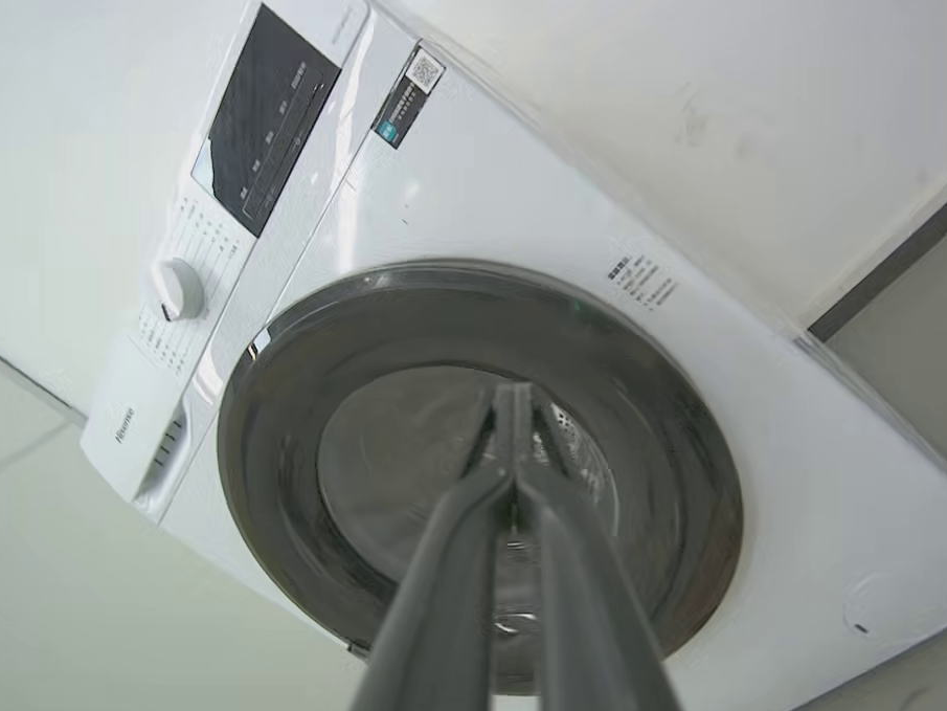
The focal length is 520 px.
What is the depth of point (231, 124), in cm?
40.9
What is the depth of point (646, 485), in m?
0.445
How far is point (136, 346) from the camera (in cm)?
51.7
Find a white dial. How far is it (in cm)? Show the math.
Pixel: (175, 284)
Edge pixels: (167, 260), (186, 319)
Size in the image = sqrt((186 - 167)**2 + (319 - 260)**2) = 62 px
Physical size ~ 5.9 cm
Depth = focal length * physical size / size in the image = 520 * 5.9 / 62 = 49.5 cm
